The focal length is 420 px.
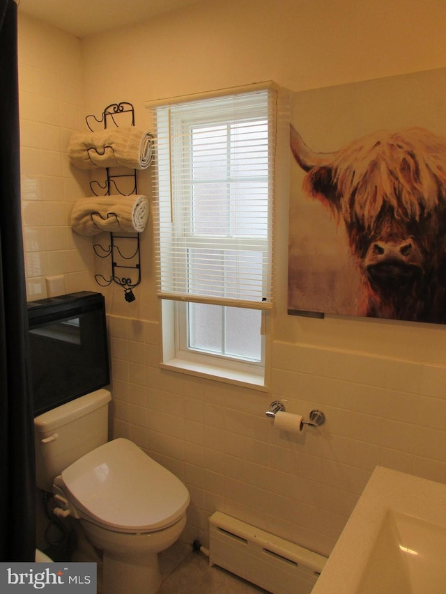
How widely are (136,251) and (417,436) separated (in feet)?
4.73

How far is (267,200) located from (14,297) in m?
1.01

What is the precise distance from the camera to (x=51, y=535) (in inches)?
78.9

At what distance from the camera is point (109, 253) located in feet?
6.99

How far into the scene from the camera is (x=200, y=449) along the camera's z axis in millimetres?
1993

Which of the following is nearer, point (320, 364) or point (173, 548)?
point (320, 364)

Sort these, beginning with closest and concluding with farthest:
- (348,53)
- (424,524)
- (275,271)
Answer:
(424,524), (348,53), (275,271)

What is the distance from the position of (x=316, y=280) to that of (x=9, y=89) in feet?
4.12

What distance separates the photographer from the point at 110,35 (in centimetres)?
192

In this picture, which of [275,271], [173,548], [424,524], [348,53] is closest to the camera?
[424,524]

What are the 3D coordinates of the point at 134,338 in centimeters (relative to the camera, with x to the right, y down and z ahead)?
(-45, 21, 212)

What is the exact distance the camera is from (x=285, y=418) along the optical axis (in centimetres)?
164

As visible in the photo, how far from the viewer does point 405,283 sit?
1412mm

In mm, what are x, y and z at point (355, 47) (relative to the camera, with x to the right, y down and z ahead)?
(446, -844, 1405)

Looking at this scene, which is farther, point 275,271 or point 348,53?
point 275,271

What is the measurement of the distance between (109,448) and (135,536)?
18.9 inches

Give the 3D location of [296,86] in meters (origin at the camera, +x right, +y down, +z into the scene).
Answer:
(0.27, -0.77, 1.53)

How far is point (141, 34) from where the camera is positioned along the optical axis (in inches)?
72.3

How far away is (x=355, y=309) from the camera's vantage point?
151 centimetres

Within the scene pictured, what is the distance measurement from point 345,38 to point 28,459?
1891 millimetres

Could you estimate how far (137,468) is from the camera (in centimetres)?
189

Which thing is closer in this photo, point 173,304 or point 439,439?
point 439,439

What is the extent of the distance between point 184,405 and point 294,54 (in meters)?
1.55
